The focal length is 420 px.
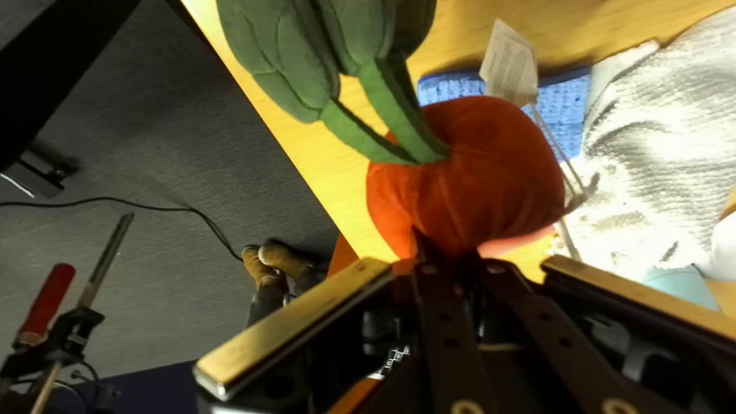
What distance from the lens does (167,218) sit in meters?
1.60

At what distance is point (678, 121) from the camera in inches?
11.17

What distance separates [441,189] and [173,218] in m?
1.64

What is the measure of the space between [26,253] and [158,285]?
1.710 feet

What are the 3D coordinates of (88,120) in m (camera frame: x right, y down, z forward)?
(-0.849, -0.266, 1.284)

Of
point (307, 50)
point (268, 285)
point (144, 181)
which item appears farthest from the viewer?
point (268, 285)

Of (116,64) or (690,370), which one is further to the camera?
(116,64)

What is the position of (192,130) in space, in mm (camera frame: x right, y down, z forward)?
(-539, -240, 1306)

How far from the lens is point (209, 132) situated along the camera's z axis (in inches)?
51.53

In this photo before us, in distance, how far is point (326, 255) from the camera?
179.7 cm

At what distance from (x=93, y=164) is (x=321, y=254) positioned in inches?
34.69

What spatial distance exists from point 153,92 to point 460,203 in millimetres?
1286

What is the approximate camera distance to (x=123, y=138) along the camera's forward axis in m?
1.33

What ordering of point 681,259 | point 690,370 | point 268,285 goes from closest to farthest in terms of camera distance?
point 690,370 < point 681,259 < point 268,285

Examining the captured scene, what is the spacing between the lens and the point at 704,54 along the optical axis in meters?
0.27

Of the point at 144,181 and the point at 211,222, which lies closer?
the point at 144,181

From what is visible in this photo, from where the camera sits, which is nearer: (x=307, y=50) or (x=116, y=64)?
(x=307, y=50)

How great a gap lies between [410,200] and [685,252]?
30.3 cm

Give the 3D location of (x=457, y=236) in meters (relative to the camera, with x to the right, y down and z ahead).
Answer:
(0.031, 0.010, 0.143)

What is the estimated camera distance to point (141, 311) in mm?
2117

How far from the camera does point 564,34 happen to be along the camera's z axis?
27.4 cm

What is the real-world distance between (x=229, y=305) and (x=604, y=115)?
204.5 cm

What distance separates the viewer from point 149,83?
1.18 m
